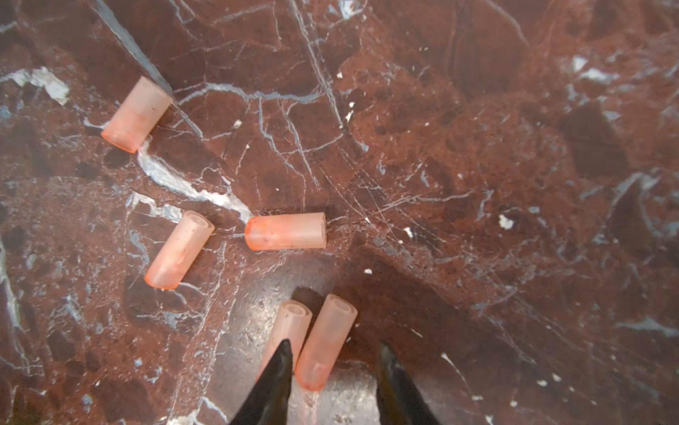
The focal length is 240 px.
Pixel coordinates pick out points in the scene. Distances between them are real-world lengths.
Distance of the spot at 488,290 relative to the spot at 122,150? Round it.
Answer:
20 cm.
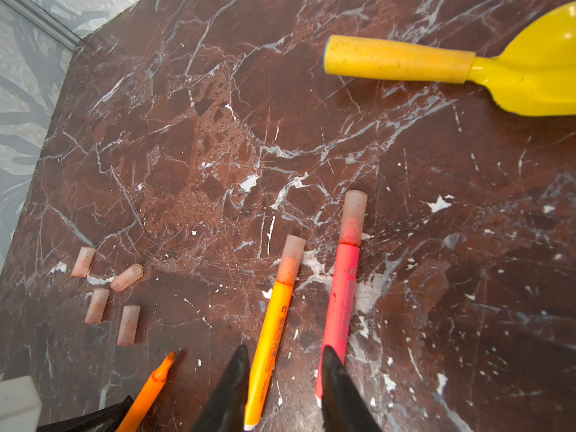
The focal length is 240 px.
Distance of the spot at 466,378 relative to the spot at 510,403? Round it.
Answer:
2 cm.
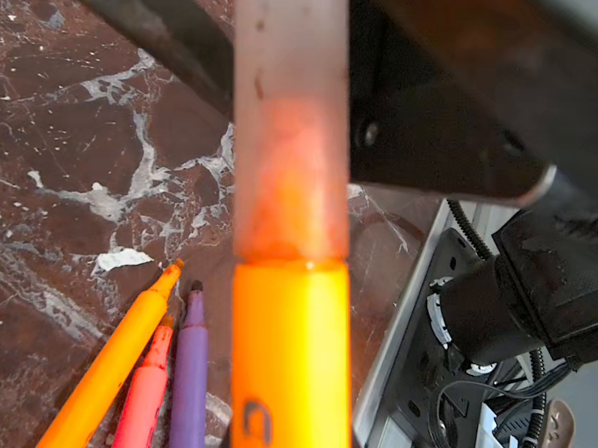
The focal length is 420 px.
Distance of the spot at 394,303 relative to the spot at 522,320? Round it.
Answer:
9 cm.
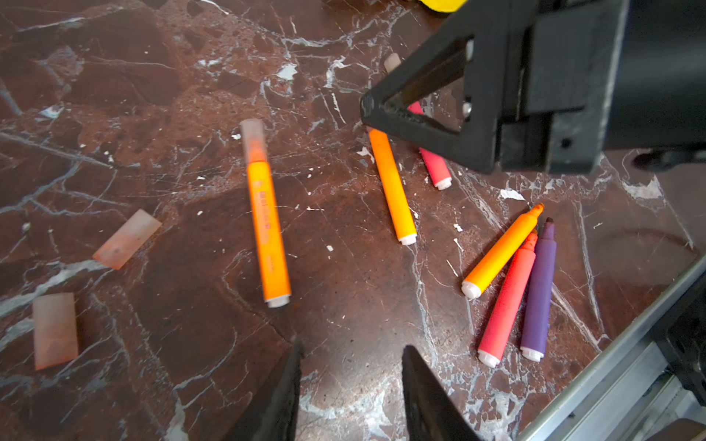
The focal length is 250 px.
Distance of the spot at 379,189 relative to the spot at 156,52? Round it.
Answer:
22 cm.
